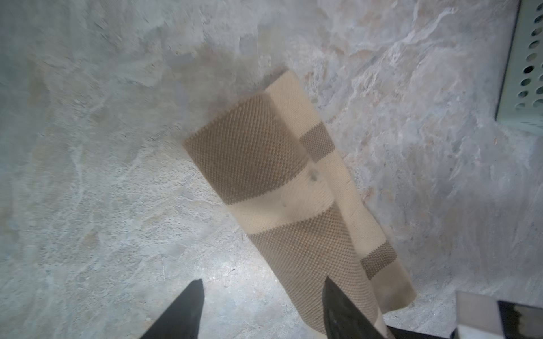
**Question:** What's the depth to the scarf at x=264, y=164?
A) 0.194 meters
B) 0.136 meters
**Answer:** B) 0.136 meters

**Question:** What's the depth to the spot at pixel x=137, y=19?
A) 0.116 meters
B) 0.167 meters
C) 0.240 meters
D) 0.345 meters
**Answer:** B) 0.167 meters

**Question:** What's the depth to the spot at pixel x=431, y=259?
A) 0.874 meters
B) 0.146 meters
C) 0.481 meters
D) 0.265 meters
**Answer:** D) 0.265 meters

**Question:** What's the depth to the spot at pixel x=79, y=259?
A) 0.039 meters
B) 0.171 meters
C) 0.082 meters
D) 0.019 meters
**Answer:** B) 0.171 meters

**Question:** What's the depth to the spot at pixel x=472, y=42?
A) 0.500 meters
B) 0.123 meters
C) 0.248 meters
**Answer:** C) 0.248 meters

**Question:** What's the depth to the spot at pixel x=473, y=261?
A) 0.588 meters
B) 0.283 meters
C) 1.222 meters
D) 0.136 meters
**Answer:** B) 0.283 meters

